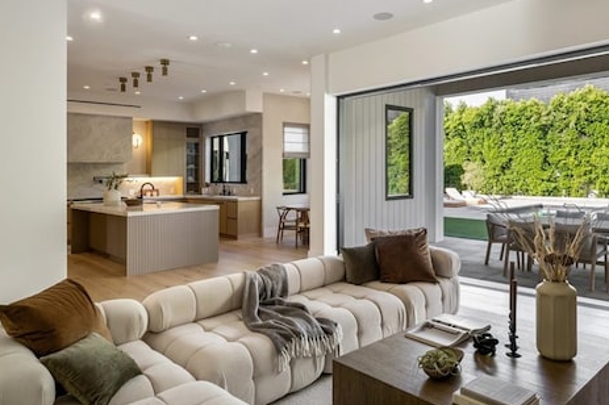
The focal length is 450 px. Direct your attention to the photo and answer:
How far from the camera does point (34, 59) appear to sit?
3.85 meters

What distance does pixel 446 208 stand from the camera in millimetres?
7002

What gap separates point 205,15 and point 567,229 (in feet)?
15.1

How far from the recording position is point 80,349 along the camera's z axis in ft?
6.22

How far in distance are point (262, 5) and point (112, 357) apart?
3767 millimetres

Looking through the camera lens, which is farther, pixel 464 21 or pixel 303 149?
pixel 303 149

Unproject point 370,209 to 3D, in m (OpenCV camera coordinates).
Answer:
(1.01, 0.11, 7.00)

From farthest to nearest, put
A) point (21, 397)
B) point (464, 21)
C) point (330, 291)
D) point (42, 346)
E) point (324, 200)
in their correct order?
point (324, 200)
point (464, 21)
point (330, 291)
point (42, 346)
point (21, 397)

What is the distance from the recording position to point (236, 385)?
2.36m

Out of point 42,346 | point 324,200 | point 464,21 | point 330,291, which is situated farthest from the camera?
point 324,200

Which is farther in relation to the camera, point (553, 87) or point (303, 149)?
point (303, 149)

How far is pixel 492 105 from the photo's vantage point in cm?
614

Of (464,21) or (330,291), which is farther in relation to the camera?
(464,21)

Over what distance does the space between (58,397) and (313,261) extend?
230cm

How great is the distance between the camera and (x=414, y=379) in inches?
83.9

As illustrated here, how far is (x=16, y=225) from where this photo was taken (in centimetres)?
380

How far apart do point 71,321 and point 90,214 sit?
19.7 feet

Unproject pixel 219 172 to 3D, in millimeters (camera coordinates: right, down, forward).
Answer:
(-2095, -724, 10735)

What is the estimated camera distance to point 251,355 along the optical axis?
2471 millimetres

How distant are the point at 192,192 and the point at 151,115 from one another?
224 cm

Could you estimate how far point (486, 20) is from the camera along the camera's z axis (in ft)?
15.6

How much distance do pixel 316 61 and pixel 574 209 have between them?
3842 mm

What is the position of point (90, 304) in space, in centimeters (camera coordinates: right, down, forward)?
(-110, 52, 222)
